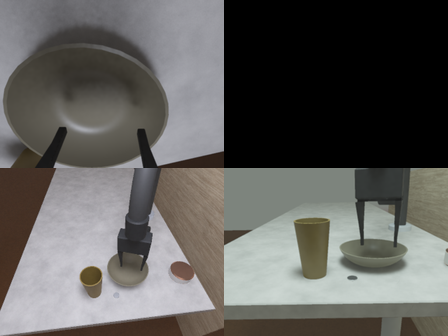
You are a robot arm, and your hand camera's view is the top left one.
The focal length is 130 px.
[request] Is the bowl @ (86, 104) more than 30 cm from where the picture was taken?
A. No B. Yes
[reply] A. No
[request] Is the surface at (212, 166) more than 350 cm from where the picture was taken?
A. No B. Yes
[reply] A. No
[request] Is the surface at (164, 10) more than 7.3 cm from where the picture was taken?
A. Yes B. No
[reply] A. Yes
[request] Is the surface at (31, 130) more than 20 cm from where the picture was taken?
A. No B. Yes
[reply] A. No
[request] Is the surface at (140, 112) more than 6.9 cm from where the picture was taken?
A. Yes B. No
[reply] A. Yes
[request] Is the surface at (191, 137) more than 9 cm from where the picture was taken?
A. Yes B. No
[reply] A. Yes
